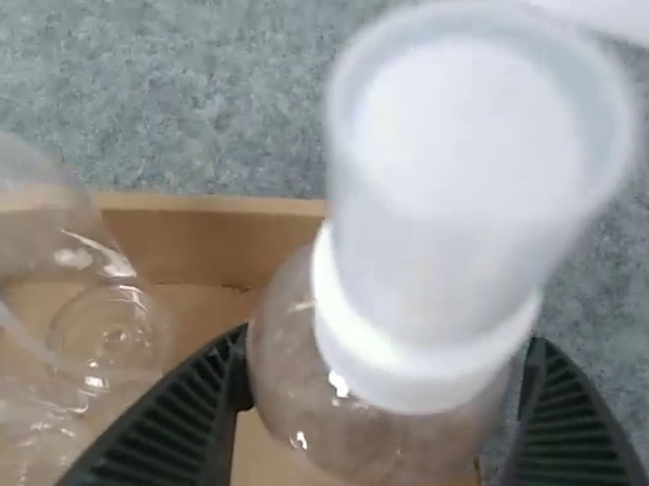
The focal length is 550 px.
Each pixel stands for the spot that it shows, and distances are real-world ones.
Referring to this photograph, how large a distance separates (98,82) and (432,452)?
0.185 m

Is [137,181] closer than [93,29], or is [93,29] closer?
[137,181]

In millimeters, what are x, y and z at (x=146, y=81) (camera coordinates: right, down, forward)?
(-69, -63, 214)

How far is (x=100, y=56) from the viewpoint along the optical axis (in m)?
0.218

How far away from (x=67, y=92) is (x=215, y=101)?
5.6cm

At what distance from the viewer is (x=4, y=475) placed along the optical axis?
0.491ft

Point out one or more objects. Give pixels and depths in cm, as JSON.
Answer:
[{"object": "box", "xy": [207, 233], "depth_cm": 14.4}]

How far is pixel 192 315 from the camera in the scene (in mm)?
171

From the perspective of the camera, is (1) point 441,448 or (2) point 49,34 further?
(2) point 49,34

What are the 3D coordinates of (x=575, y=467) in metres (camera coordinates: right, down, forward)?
(0.038, 0.034, 0.085)

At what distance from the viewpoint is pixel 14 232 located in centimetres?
17.3

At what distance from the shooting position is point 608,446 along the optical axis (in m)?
0.088

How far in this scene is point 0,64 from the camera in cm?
21.6

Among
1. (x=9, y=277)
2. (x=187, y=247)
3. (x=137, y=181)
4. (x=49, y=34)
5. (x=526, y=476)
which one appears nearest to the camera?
(x=526, y=476)

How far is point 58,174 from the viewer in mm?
195

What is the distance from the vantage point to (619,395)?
17.2cm

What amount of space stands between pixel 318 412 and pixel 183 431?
23 mm

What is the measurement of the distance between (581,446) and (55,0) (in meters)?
0.247
